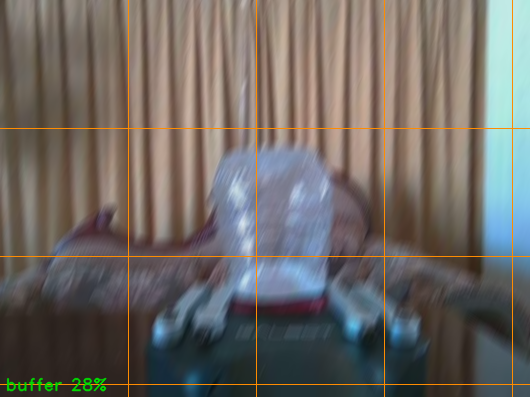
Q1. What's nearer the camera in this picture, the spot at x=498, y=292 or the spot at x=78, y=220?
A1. the spot at x=498, y=292

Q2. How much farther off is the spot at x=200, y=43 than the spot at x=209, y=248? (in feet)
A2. approx. 1.7 feet

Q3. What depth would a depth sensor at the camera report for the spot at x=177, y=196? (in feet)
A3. approx. 7.7 feet

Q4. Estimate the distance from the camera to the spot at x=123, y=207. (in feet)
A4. approx. 7.6 feet

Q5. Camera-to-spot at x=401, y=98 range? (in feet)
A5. approx. 8.0 feet

